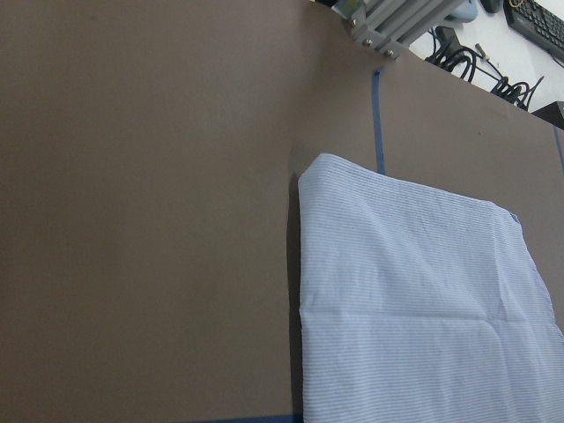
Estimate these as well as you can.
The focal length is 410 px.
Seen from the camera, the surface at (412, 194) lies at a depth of 41.5 centimeters.
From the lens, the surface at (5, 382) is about 21.2 centimeters away.
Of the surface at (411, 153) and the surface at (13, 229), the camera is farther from the surface at (411, 153).
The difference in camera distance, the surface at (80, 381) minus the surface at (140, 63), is -7.7 centimeters.
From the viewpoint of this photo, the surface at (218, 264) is 29.3 centimeters away.
